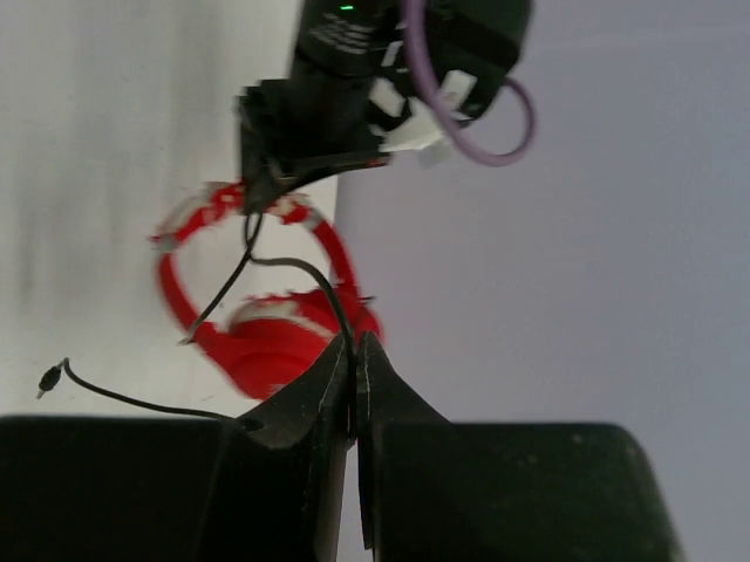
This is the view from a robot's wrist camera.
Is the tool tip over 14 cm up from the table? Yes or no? Yes.
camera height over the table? 41.6 cm.
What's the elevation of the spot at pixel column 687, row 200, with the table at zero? 46.0 cm.
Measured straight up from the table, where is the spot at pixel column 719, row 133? 47.9 cm.
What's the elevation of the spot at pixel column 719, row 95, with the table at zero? 47.3 cm.
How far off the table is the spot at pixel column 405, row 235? 12.2 cm.
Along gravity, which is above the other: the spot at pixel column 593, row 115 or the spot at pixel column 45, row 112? The spot at pixel column 593, row 115.
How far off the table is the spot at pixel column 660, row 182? 43.3 cm.
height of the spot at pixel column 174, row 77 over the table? 0.0 cm.
